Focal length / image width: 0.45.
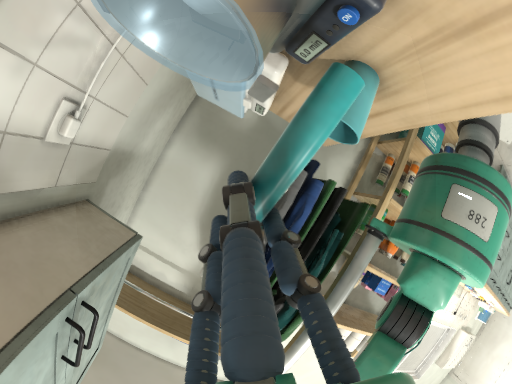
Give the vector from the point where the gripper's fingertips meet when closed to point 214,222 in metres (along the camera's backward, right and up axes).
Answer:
(-0.005, -0.024, -0.007)

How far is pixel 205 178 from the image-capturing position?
1164 mm

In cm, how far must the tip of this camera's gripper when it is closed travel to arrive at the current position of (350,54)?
25.2

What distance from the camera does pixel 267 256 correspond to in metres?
0.732

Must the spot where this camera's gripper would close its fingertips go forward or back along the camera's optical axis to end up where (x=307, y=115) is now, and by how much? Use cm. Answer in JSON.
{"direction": "back", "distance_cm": 3.2}

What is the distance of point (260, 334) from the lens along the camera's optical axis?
0.047 meters

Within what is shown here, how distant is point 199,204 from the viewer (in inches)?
46.13

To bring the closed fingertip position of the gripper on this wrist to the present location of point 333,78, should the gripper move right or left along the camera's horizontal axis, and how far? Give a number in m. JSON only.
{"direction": "right", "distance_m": 0.061}

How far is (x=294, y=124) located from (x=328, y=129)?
0.077 ft

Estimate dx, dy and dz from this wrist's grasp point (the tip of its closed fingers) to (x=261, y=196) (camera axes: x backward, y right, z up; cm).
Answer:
(1.3, 1.3, 1.4)

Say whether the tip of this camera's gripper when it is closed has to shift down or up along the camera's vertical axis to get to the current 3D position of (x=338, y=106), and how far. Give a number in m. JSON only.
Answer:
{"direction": "up", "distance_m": 0.074}

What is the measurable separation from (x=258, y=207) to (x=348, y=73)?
11.3 centimetres

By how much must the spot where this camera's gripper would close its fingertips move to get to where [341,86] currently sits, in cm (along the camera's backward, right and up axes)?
(4.2, 6.5, 8.7)

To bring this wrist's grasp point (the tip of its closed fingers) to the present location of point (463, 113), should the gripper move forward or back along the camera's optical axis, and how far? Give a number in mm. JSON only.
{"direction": "forward", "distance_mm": 22}

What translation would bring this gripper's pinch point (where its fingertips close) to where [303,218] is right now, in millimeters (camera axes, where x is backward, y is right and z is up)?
(-535, 159, -66)

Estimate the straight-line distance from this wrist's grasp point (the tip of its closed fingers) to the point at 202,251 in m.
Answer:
0.043

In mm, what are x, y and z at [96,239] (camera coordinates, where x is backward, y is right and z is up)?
(-433, -367, -109)

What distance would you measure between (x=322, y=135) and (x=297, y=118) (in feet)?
0.067

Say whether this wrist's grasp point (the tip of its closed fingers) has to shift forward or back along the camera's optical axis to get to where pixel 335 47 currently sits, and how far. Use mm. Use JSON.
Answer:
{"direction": "forward", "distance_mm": 78}

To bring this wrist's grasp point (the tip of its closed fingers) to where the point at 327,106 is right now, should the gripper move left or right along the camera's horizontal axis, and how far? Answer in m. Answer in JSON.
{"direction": "right", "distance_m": 0.056}
